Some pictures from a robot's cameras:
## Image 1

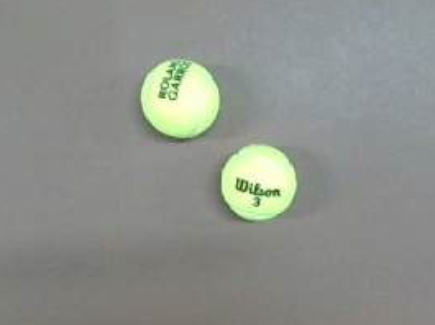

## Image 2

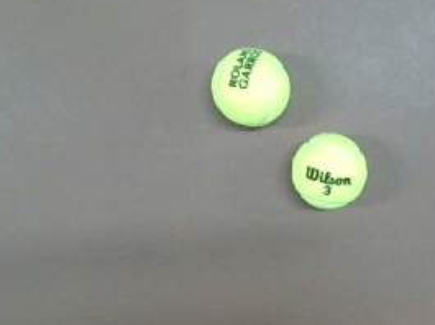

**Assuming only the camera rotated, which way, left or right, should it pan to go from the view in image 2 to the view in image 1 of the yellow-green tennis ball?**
right

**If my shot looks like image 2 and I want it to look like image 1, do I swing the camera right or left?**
right

